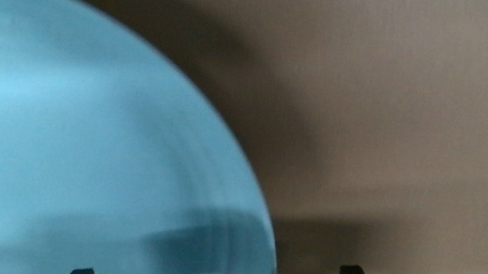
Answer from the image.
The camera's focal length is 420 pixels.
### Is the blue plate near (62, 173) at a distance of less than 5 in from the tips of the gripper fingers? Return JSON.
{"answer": true}

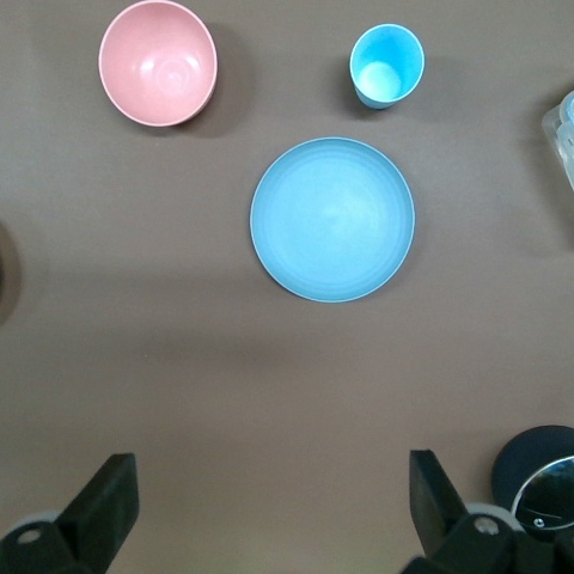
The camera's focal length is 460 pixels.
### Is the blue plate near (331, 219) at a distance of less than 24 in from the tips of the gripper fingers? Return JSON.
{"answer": true}

